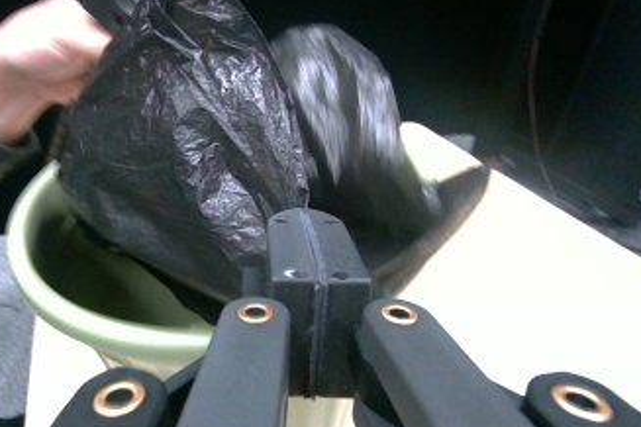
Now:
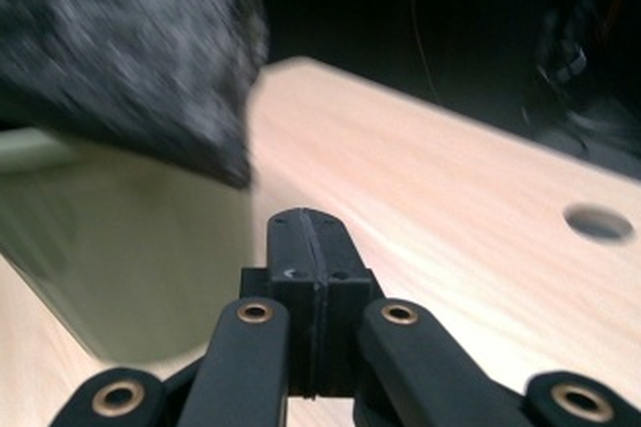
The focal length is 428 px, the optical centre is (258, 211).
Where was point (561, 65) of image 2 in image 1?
out of view
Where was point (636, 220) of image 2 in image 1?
out of view
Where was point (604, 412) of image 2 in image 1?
on the gripper
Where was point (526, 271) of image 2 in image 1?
out of view
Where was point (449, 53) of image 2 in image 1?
[565, 117]
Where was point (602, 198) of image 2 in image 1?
out of view
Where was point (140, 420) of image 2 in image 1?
on the gripper
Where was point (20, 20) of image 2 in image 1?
moved
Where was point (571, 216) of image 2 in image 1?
out of view
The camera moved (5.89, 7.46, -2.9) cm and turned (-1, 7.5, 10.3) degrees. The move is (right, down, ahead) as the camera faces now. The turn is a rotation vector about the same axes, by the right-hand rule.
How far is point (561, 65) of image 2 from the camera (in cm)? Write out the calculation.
Same point in image 1: out of view, so can't triangulate
Estimated depth: about 164.9 cm
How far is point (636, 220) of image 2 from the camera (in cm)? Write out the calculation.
Same point in image 1: out of view, so can't triangulate
Estimated depth: about 36.8 cm
